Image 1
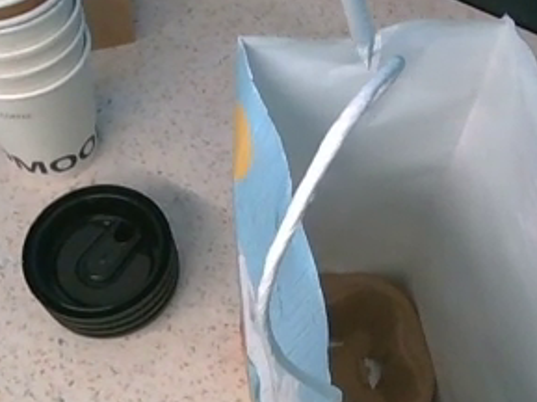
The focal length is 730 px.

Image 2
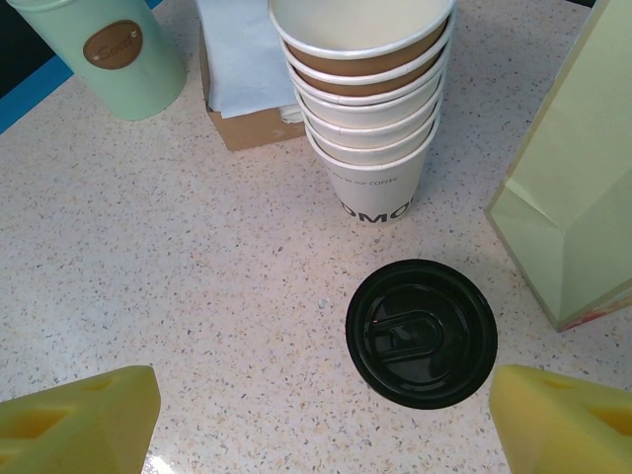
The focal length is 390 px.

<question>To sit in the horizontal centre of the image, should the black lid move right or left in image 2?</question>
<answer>Left.</answer>
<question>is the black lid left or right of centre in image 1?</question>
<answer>Left.</answer>
